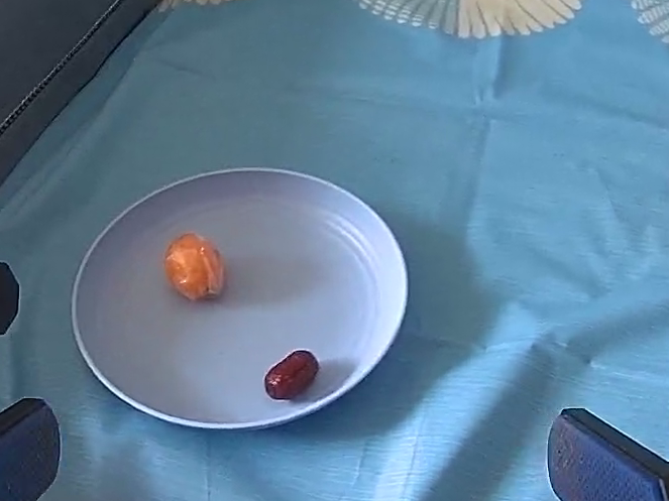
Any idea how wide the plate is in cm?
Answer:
19.7
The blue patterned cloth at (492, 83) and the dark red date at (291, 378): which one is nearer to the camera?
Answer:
dark red date
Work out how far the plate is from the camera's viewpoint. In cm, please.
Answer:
47.2
